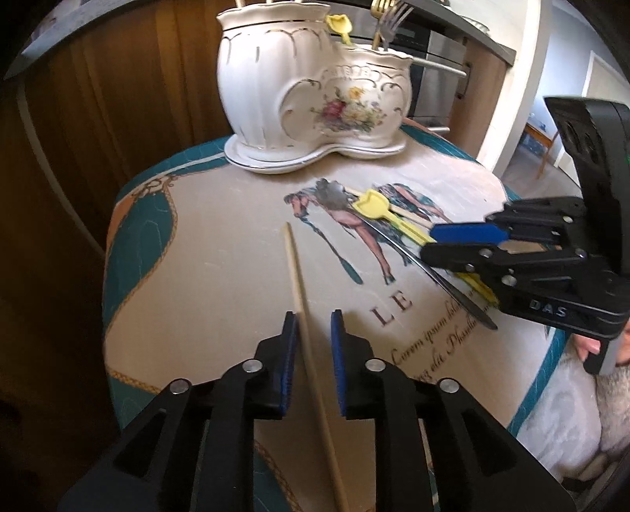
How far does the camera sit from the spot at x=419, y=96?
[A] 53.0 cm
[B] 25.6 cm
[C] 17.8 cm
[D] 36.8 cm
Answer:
[A] 53.0 cm
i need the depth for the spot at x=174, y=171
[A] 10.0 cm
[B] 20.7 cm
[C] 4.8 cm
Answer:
[B] 20.7 cm
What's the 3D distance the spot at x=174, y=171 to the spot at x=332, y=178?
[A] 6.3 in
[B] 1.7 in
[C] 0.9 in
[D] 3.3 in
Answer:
[A] 6.3 in
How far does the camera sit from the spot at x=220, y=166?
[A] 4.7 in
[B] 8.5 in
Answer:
[B] 8.5 in
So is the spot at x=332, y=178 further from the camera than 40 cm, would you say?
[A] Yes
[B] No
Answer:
[B] No
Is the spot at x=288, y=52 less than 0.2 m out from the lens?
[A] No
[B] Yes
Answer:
[B] Yes
